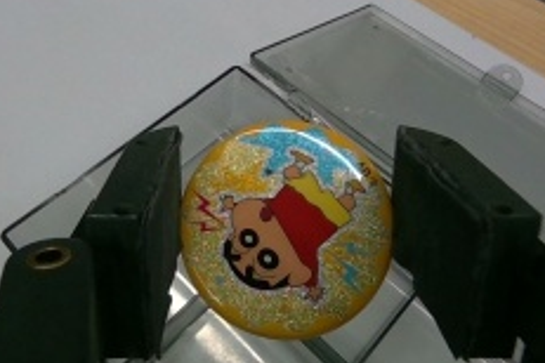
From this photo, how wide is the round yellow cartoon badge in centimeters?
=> 3.7
